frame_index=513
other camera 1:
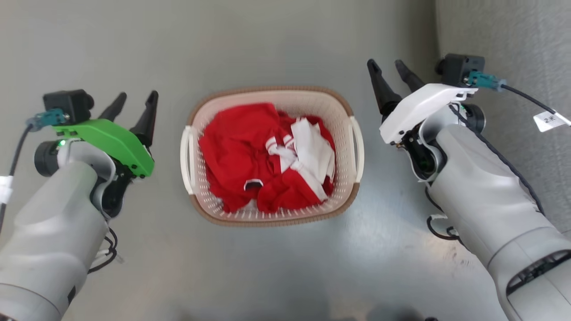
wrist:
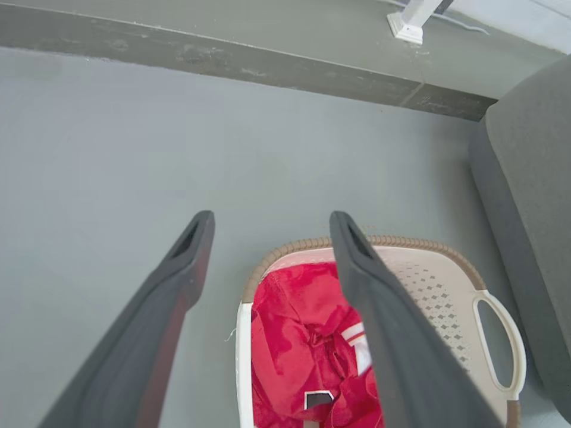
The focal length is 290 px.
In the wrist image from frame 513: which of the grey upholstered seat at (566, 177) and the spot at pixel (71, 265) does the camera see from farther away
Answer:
the grey upholstered seat at (566, 177)
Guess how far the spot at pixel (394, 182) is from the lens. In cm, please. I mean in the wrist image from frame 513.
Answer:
53.6 cm
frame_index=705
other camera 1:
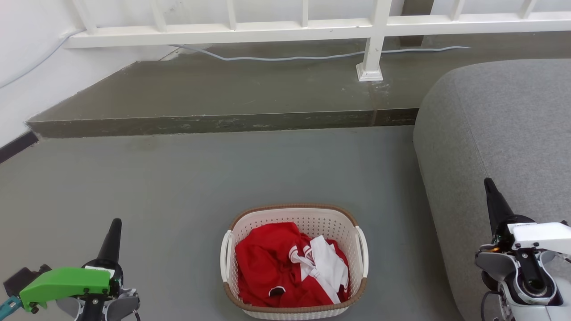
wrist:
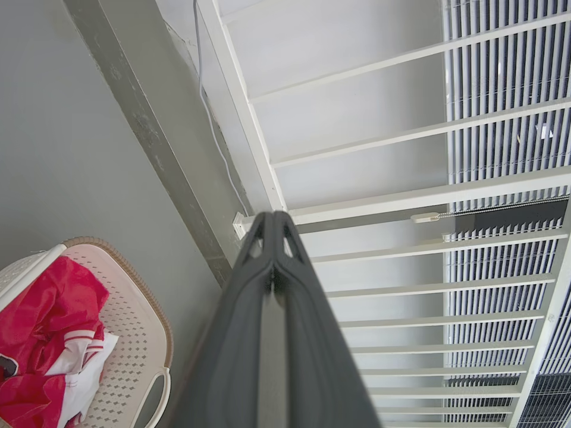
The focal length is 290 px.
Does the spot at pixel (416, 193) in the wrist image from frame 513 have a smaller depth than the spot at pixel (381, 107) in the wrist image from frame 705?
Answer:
yep
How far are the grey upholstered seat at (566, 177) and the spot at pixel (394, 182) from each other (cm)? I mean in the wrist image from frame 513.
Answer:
22.8 cm
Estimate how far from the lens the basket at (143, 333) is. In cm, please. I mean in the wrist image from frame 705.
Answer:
47.9 cm
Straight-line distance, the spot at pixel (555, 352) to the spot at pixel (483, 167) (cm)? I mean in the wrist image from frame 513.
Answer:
30.0 cm
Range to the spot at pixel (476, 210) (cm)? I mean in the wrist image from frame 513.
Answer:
57.9 cm
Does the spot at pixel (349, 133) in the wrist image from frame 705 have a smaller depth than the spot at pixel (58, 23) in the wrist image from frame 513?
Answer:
nope
